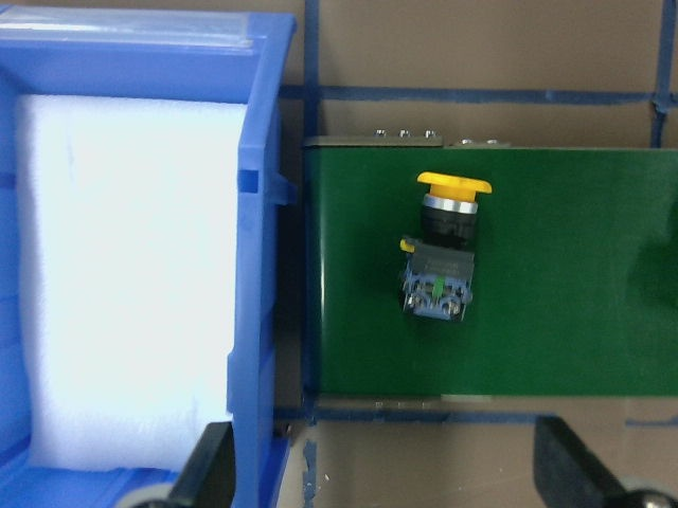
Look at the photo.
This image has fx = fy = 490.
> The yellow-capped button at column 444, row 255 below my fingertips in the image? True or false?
False
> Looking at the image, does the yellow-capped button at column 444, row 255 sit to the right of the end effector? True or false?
True
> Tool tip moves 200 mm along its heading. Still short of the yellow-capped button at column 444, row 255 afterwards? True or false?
False
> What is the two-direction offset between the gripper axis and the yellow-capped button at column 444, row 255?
44 mm to the right / 44 mm up
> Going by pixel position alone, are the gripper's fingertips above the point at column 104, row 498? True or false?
True
